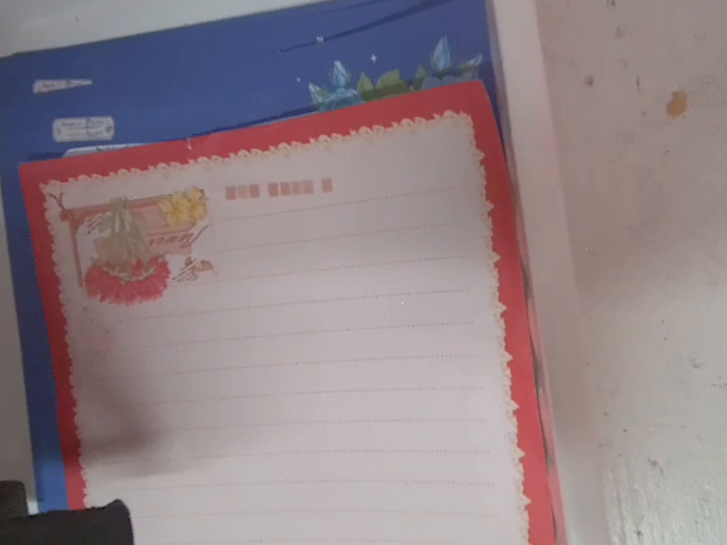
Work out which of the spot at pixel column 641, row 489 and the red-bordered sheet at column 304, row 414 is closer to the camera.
Closer: the spot at pixel column 641, row 489
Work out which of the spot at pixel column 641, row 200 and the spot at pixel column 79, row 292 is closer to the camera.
Closer: the spot at pixel column 641, row 200
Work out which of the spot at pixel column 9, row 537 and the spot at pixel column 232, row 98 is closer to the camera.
Closer: the spot at pixel column 9, row 537
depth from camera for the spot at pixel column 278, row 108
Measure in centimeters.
It's 21.1 centimetres away.
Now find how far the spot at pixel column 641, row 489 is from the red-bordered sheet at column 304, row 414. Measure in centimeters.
I get 11.1 centimetres.
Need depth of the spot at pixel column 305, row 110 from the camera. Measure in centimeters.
Its depth is about 20.8 centimetres.
